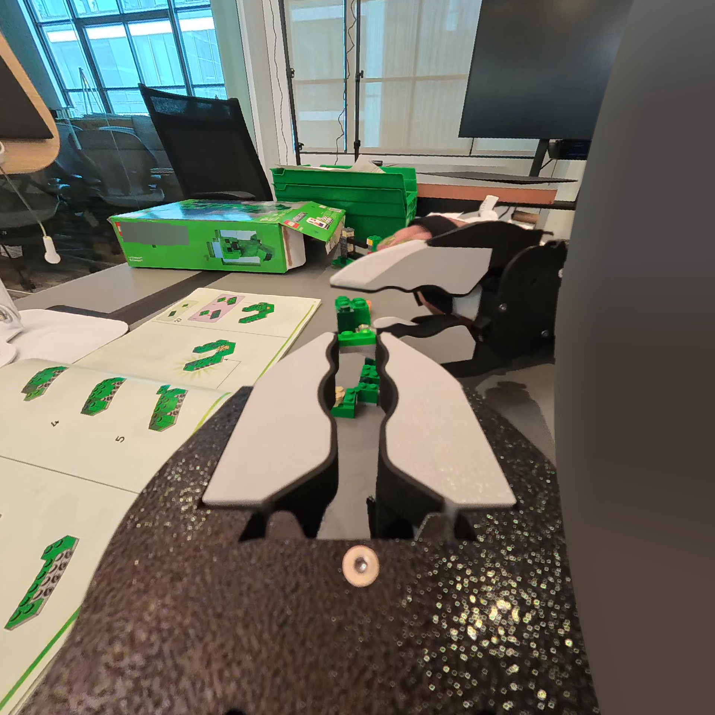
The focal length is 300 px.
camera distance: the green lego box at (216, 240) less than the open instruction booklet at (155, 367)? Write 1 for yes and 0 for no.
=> 0
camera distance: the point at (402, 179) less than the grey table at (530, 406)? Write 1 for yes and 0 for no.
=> 0
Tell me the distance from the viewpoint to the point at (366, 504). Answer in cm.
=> 17.3 centimetres
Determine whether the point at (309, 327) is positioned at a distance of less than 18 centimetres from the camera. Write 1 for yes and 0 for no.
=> 0
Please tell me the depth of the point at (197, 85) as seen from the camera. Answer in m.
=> 3.867 metres
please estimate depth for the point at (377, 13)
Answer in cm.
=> 310.8 centimetres
